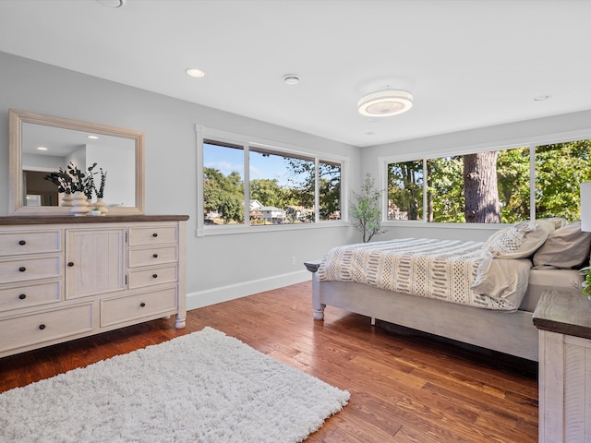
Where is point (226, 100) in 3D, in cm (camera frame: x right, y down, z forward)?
(-76, -134, 352)

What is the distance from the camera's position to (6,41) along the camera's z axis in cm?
230

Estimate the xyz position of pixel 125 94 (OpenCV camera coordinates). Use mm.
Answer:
(-1657, -1235, 3090)

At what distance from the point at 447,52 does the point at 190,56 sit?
2.02 m

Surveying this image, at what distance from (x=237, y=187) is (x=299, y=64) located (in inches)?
74.2

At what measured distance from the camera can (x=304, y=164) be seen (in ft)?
16.8

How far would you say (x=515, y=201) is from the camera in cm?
451

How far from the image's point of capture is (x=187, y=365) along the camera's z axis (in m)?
2.22

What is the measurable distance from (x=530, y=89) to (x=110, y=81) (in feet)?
13.5

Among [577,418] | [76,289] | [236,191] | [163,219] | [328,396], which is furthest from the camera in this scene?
[236,191]

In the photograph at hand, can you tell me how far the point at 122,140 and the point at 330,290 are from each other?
98.3 inches

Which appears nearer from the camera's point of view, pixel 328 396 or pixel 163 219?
pixel 328 396

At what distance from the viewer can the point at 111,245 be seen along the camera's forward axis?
258 centimetres

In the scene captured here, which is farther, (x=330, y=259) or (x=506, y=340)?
(x=330, y=259)

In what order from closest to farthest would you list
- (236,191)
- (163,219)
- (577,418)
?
(577,418)
(163,219)
(236,191)

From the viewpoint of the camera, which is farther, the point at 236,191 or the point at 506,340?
the point at 236,191

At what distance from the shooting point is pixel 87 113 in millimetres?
2871

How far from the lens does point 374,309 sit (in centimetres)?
284

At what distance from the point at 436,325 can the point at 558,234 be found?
1.02 metres

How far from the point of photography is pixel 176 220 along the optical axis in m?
2.94

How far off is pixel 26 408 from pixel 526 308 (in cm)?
306

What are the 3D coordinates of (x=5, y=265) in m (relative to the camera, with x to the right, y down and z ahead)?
(-1.91, 0.29, 2.09)

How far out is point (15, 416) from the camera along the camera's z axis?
167 centimetres
